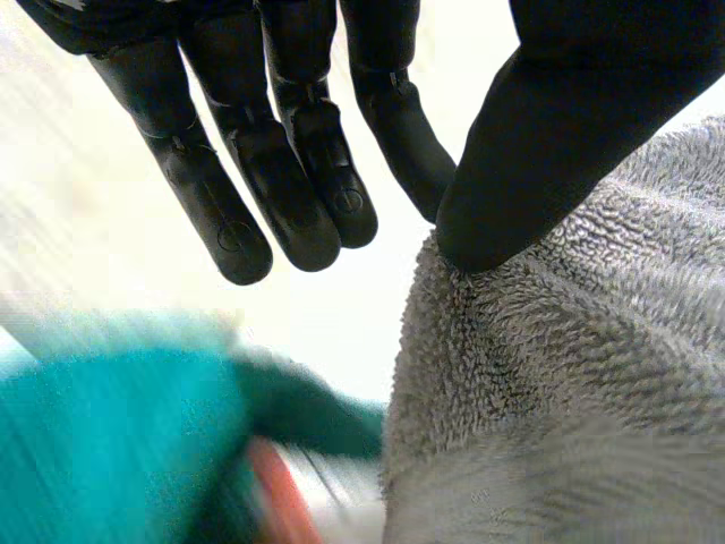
depth from camera for the spot at pixel x=84, y=247
(Unit: meters)
Answer: 0.581 m
Camera distance of the spot at pixel x=60, y=172, in meters?
Answer: 0.551 m
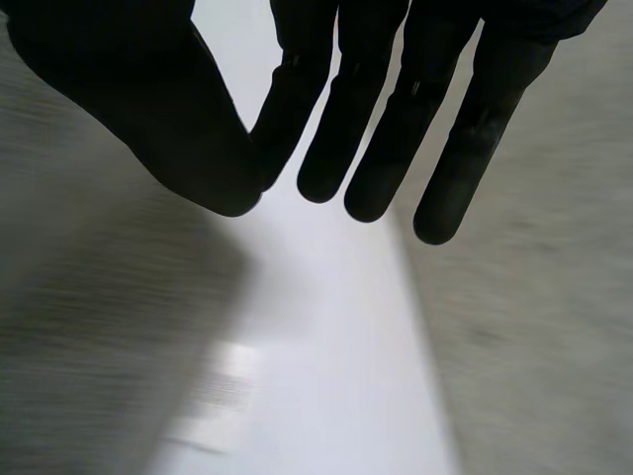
depth from camera for the spot at pixel x=524, y=427
(Unit: meters)
Answer: 0.415 m
Camera distance of the spot at pixel x=553, y=417, in meters?
Answer: 0.404 m
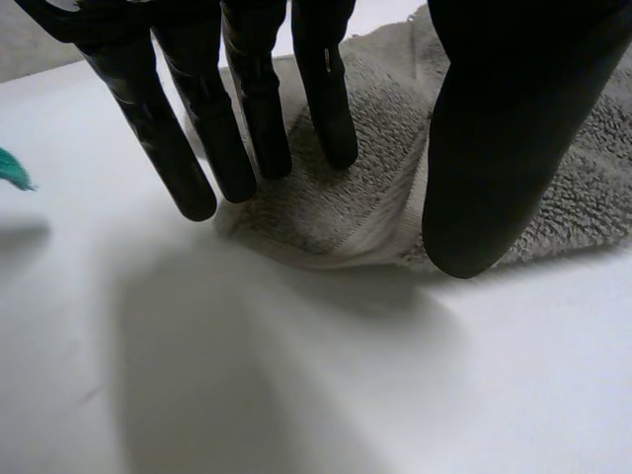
depth from camera for the spot at pixel x=23, y=30
(Unit: meters)
Answer: 0.516 m
Camera distance of the spot at pixel x=74, y=57, in meters?
Answer: 0.563 m
